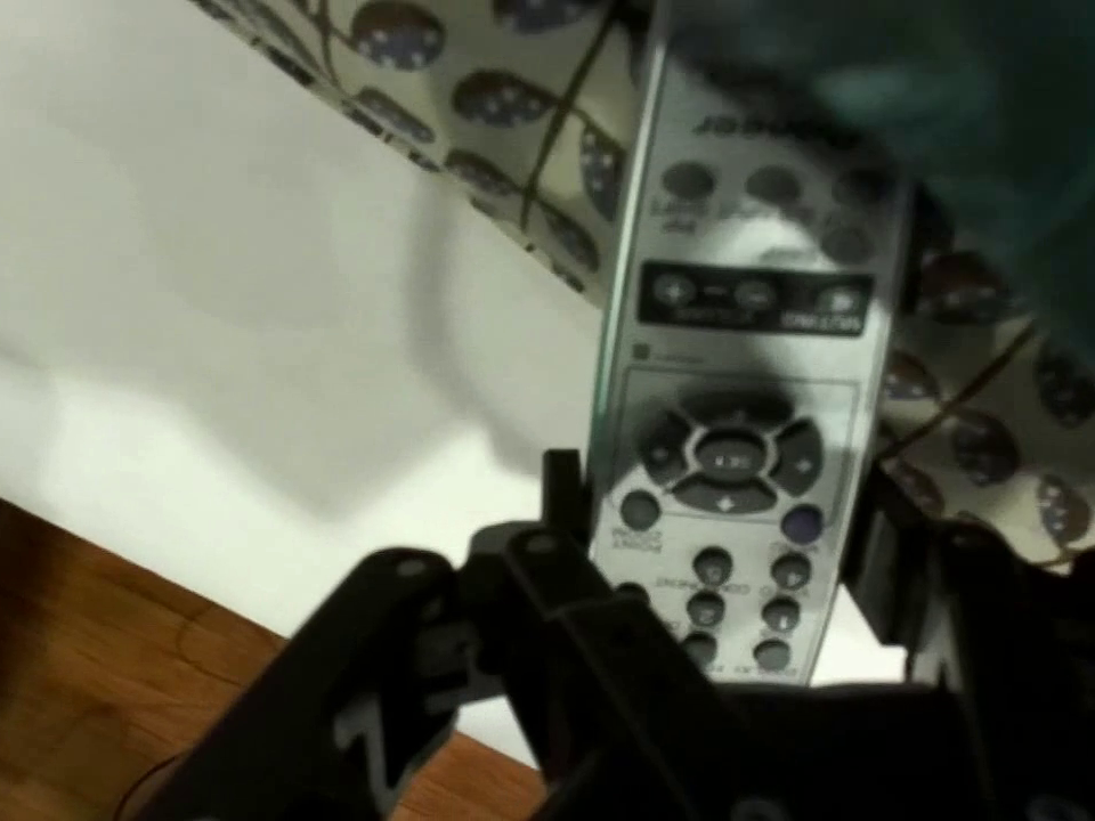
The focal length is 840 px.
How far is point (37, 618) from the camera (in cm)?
102.7
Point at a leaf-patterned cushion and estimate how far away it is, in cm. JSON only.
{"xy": [1008, 445], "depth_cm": 14.7}
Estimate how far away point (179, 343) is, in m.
0.299
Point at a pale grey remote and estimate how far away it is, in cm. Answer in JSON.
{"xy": [746, 341], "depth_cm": 13.3}
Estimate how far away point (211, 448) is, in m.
0.318
